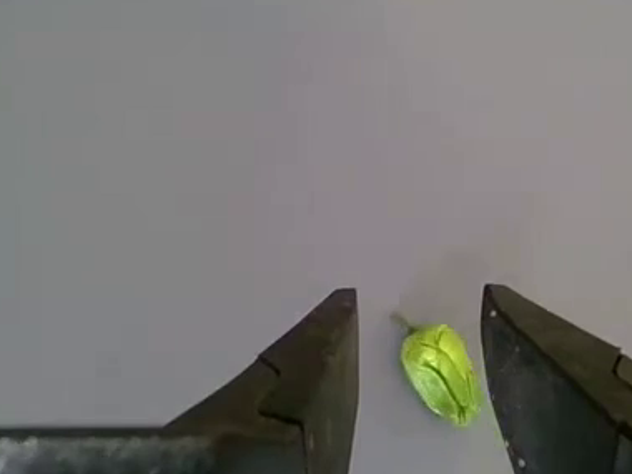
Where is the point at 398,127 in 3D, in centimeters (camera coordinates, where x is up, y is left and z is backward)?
(5.1, -3.9, -24.8)

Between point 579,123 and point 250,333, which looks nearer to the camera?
point 250,333

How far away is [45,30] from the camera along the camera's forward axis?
9.98 inches

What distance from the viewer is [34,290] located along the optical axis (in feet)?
0.709

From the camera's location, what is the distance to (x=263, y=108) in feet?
0.810

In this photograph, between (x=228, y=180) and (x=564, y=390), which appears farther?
(x=228, y=180)

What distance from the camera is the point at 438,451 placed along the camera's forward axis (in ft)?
0.672

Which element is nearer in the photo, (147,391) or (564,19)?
(147,391)

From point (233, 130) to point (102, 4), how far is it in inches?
3.62

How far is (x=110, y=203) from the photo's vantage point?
0.229 m

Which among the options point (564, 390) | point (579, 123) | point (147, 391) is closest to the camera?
point (564, 390)

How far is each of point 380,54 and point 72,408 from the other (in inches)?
7.94

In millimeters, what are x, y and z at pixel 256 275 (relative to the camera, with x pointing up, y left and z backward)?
(-16, 23, -223)

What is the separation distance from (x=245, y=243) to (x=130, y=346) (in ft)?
0.193

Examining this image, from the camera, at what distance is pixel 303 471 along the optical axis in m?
0.062

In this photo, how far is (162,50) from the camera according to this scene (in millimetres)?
254

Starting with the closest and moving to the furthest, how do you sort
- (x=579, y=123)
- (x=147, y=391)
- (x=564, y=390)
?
(x=564, y=390) → (x=147, y=391) → (x=579, y=123)

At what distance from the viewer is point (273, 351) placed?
77 millimetres

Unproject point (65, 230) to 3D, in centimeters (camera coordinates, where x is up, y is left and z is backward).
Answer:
(0.3, 10.0, -22.4)

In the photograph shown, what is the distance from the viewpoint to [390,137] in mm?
246

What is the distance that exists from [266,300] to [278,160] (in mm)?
62

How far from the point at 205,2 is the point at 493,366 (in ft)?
0.770

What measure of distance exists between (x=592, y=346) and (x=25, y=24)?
274 mm
